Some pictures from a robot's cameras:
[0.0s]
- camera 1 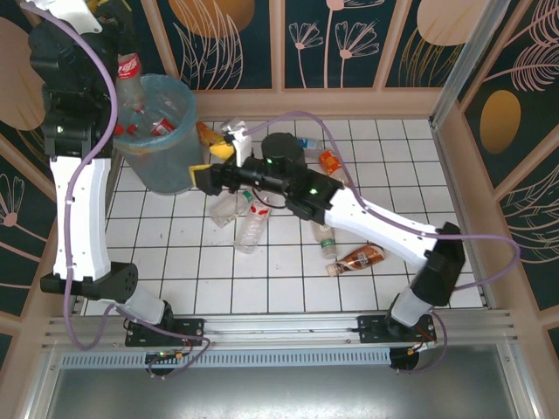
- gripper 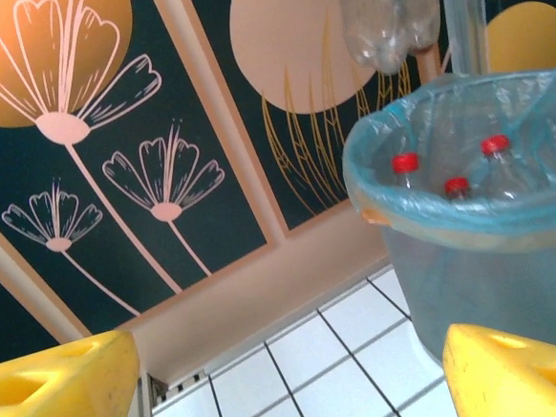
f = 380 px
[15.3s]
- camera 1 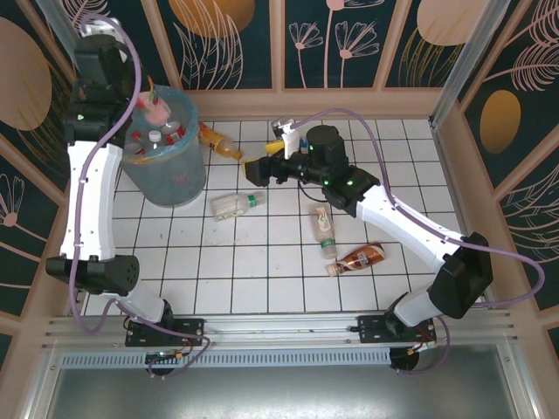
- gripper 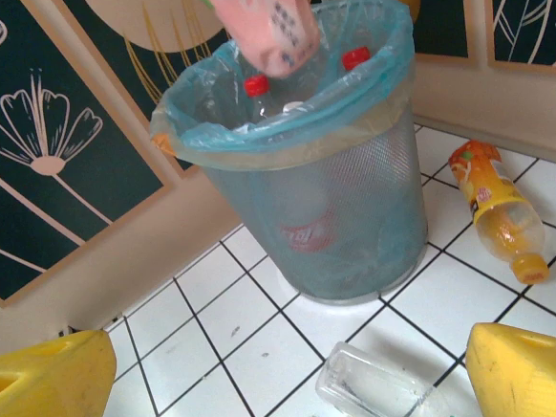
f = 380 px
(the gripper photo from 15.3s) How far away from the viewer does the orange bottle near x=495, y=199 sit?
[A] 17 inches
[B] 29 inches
A
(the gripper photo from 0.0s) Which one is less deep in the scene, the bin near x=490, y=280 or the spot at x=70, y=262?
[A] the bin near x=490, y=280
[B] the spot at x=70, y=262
A
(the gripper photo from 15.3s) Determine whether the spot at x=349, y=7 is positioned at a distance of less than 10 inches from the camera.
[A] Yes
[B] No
B
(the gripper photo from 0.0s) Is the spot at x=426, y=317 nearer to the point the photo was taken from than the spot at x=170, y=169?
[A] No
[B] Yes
B
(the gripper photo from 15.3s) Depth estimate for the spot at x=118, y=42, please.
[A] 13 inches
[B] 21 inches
B
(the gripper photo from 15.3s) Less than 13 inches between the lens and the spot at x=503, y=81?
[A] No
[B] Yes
A
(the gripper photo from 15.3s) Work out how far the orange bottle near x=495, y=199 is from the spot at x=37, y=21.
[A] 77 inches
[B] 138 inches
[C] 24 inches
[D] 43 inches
C
